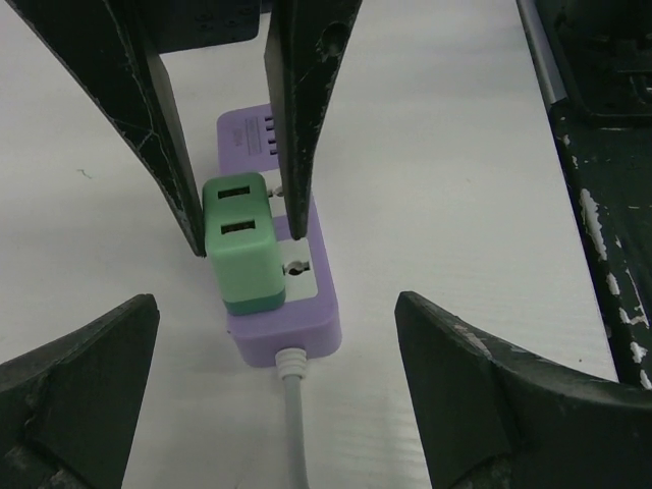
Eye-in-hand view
If you read the image row by row starting at the bottom edge, which of the purple power strip or the teal plug comes up first? Answer in JSON. -> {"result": "the purple power strip"}
Ranked by vertical place in the image, with rank 1 nearest the top edge, which of the teal plug or the purple power strip has the lower-numbered rank? Answer in JSON. -> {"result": "the teal plug"}
